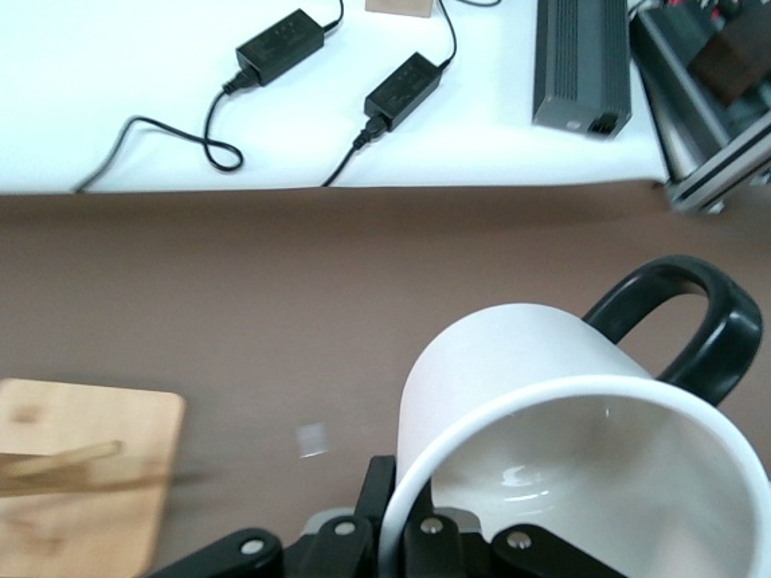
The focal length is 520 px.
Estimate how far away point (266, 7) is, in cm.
68.4
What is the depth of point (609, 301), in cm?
15.8
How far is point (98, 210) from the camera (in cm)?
55.0
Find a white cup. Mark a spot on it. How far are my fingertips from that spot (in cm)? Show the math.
Where the fingertips would meet: at (401, 487), depth ≈ 16.4 cm
White cup: at (532, 425), depth ≈ 19.9 cm
Forward = object depth − fingertip depth = 19.9 − 16.4 = 3.5 cm
Right of the fingertips ≈ 4.8 cm
Down from the fingertips ≈ -1.1 cm
Total distance = √(forward² + right² + down²) = √(3.5² + 4.8² + (-1.1)²) = 6.0 cm
